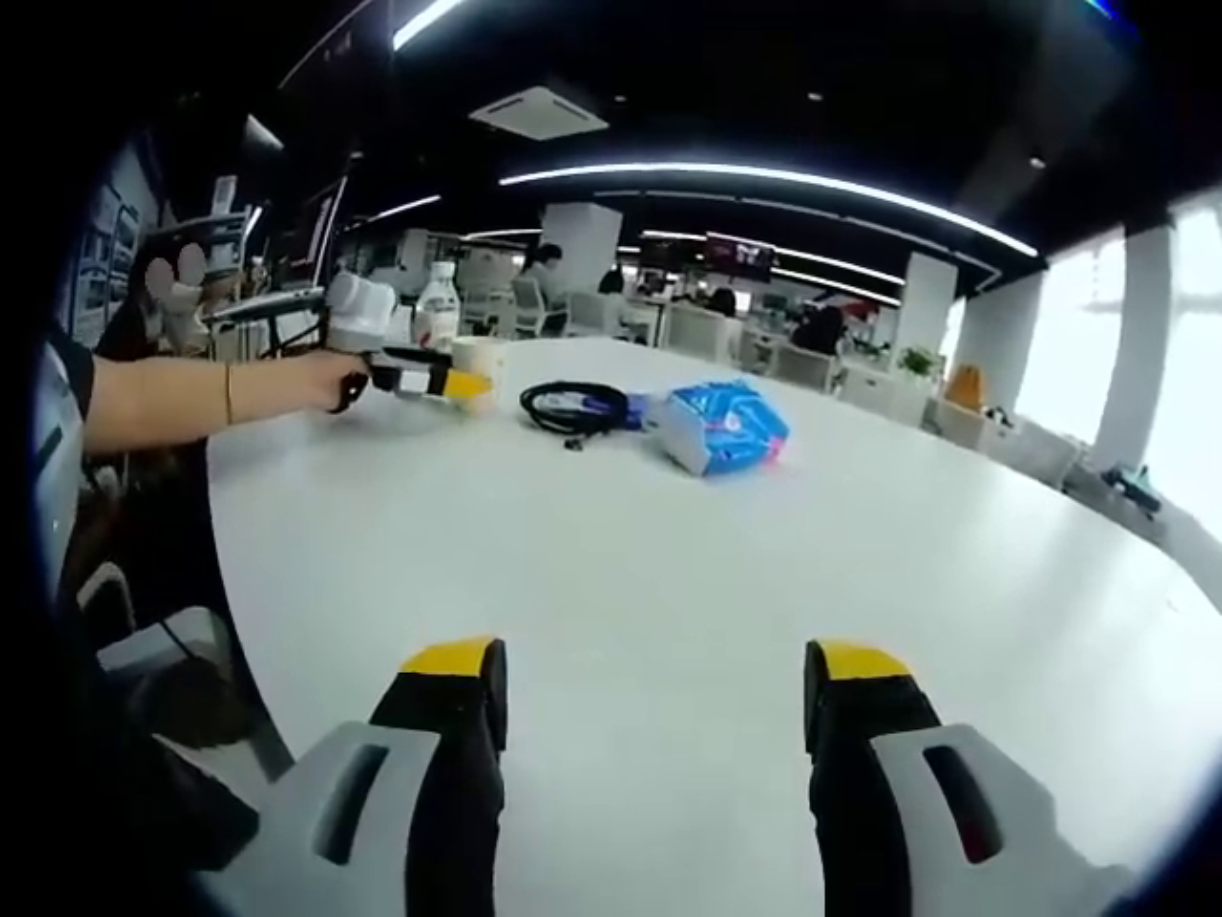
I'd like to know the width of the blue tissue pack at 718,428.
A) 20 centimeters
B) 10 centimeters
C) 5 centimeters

B) 10 centimeters

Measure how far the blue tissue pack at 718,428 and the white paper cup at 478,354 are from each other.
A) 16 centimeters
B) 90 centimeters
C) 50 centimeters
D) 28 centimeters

D) 28 centimeters

